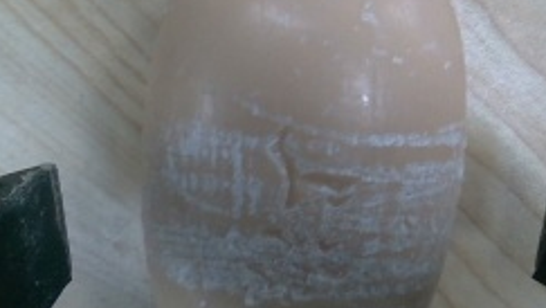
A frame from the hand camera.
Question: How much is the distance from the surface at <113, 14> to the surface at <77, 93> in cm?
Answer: 1.8

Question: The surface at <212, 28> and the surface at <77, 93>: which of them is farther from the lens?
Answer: surface at <77, 93>

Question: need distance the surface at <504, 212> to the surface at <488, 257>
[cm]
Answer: 1.1

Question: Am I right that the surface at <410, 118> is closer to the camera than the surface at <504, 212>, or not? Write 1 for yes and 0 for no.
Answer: 1

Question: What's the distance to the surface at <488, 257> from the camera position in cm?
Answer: 10.5

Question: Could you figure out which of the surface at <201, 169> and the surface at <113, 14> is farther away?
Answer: surface at <113, 14>

